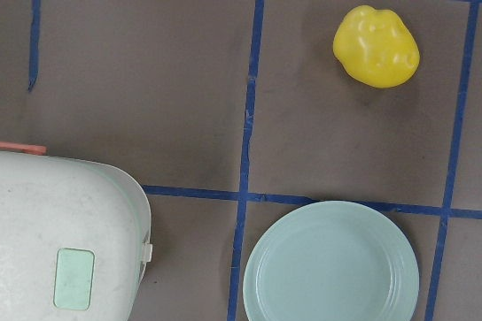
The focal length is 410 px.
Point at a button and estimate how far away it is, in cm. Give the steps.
Pixel: (75, 263)
Edges: (70, 308), (76, 249)
Size in pixels = √((76 - 70)² + (308 - 249)²) = 59 px
Actual size ≈ 4.4 cm
Distance = focal length · actual size / size in pixels = 410 · 4.4 / 59 = 30.6 cm
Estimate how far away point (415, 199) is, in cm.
47.9
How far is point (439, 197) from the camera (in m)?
0.479
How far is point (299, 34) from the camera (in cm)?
45.5
